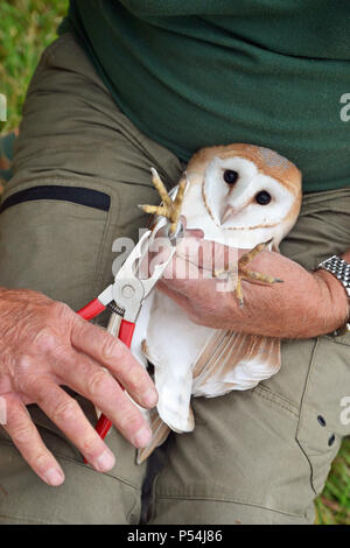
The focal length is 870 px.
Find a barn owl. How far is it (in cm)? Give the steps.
Location: (232, 218)
Edges: (141, 461), (251, 146)
Span in the image = sqrt((251 - 141)**2 + (461 - 146)**2) = 334 px
True span ~ 31.8 cm
Distance from the camera = focal length * true span / span in the image = 870 * 31.8 / 334 = 82.8 cm
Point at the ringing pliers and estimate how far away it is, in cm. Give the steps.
Location: (126, 299)
Edges: (96, 429), (149, 231)
Span in the image = sqrt((149 - 96)**2 + (429 - 231)**2) = 205 px
True span ~ 18.1 cm
Distance from the camera = focal length * true span / span in the image = 870 * 18.1 / 205 = 76.8 cm
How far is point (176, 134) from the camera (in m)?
0.894
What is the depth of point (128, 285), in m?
0.762
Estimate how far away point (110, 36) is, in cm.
90.1
